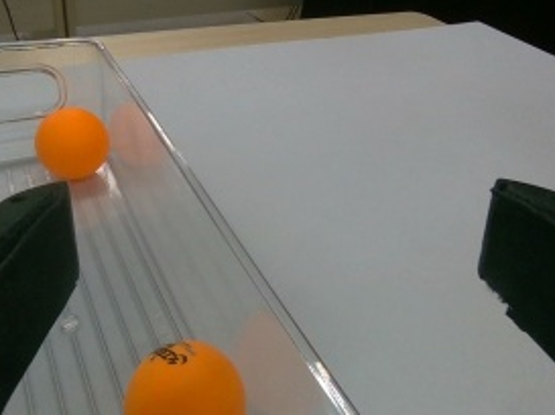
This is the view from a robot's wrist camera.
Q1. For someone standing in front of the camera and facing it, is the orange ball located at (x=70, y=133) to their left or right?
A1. right

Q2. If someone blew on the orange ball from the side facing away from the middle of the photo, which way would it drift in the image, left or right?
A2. right

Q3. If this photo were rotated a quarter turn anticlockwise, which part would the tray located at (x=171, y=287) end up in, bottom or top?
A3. bottom

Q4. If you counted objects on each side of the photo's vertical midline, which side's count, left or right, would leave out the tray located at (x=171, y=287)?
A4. right

